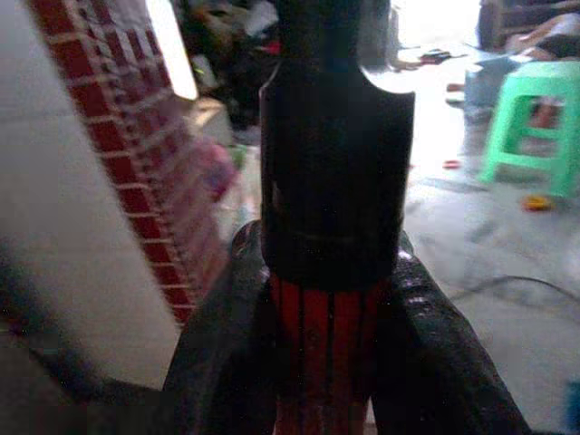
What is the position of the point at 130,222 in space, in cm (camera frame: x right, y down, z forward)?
(-25.8, 0.8, 58.1)

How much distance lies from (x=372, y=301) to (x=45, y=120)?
0.60 m

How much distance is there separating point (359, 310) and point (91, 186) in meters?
0.60

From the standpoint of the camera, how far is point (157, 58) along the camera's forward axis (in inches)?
22.85

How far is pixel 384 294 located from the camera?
0.210 ft

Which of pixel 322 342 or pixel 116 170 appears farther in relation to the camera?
pixel 116 170

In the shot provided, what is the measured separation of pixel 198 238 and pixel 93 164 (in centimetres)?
21.6

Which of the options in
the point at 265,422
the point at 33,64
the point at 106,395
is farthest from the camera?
the point at 106,395

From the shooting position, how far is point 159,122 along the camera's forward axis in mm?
569

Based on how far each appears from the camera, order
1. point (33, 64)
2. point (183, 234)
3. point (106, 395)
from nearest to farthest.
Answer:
point (33, 64) → point (183, 234) → point (106, 395)

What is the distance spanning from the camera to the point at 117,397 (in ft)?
2.78

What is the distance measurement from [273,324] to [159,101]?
0.59 meters

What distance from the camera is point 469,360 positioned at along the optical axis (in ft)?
0.18

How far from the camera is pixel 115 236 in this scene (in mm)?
609

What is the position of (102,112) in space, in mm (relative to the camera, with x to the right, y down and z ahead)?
(-255, -140, 489)

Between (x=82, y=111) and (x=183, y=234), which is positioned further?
(x=183, y=234)

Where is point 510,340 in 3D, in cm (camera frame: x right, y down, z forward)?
(52.1, 29.6, 88.3)

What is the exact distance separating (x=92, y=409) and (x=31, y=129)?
2.123 feet

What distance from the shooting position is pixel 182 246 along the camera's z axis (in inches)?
24.07

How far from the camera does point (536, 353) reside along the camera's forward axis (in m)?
0.84

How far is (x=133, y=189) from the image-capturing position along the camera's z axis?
1.795ft

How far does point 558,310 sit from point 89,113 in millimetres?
1084
